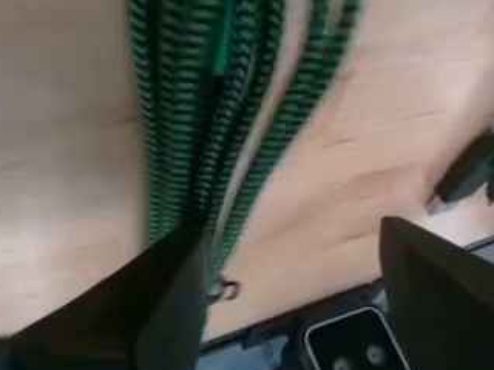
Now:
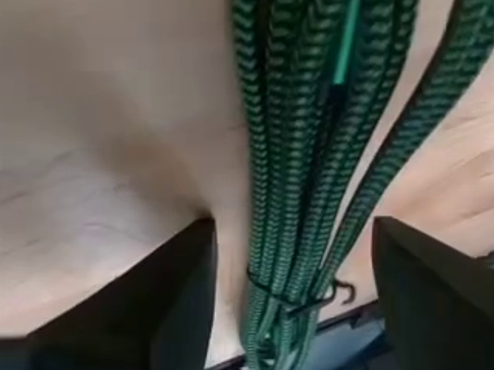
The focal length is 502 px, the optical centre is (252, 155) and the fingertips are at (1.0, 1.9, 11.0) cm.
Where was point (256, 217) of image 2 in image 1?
[151, 200]
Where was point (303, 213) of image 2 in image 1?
[190, 199]
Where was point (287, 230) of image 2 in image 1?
[177, 217]
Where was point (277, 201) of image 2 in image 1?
[168, 185]
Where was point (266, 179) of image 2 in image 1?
[157, 160]
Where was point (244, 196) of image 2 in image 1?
[135, 191]
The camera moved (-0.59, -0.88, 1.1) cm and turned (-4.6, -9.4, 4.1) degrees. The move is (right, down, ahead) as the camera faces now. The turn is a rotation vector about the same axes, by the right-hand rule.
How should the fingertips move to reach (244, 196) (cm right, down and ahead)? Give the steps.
Match in image 1: (135, 191)
Lens distortion: small
Without the rotation = (135, 191) rotated by (4.6, 9.4, -4.1) degrees = (221, 155)
Disparity in y = 155 - 196 = -41 px
Pixels from centre = 155 - 155 = 0 px
Depth = (focal length · move down - pixels from centre · move ahead) / disparity = (502 · (-0.88) - 0 · 1.1) / (-41) = (-441.76 - 0) / (-41) = -441.76 / (-41) = 10.8 cm
Right of the camera = (x - centre x) · depth / focal length = (244 - 252) · 10.8 / 502 = -0.2 cm
Down from the camera = (y - centre y) · depth / focal length = (196 - 155) · 10.8 / 502 = 0.9 cm
Offset = (right, down, depth) - fingertips = (-0.2, 0.9, 10.8) - (1.0, 1.9, 11.0) = (-1.2, -1.0, -0.2) cm
Between the fingers? maybe
